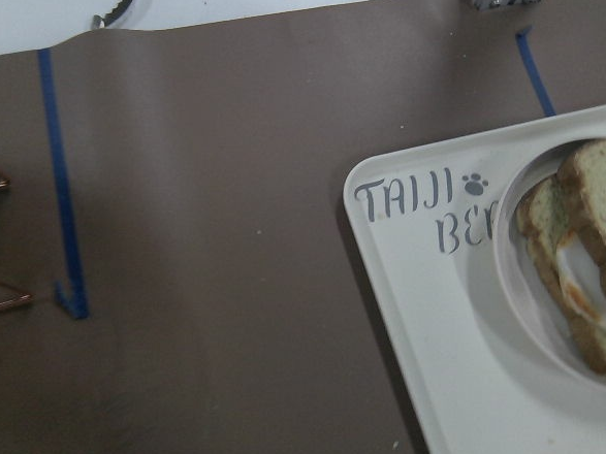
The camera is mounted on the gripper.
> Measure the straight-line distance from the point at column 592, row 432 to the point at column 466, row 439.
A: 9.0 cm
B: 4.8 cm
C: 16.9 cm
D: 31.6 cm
A
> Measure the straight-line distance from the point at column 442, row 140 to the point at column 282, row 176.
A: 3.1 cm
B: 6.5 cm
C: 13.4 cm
C
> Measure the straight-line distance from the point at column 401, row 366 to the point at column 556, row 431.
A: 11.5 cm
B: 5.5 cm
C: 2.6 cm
A
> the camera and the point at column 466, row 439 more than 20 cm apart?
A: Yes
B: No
A
